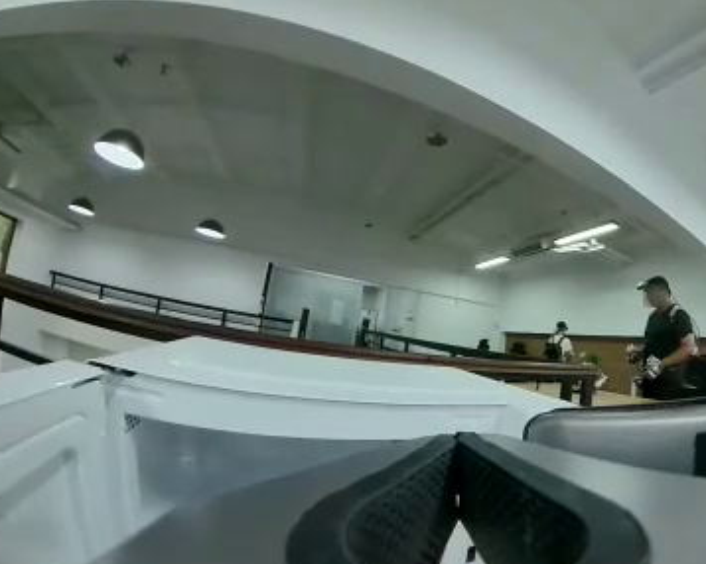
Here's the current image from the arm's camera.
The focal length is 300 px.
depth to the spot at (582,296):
426 centimeters
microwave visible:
yes
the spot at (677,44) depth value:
105 centimeters
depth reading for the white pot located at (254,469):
no white pot in this image
